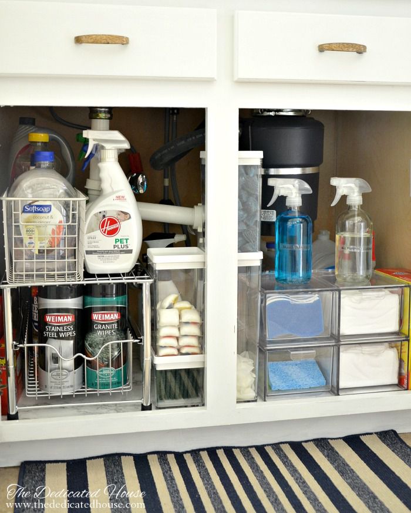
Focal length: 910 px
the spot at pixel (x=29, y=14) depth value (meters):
1.5
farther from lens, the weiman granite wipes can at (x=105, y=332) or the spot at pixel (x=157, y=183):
spot at pixel (x=157, y=183)
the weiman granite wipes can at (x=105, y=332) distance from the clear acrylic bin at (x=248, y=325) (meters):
0.3
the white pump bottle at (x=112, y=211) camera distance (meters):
1.7
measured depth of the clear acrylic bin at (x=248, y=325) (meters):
1.8
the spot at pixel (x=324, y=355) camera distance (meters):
1.8
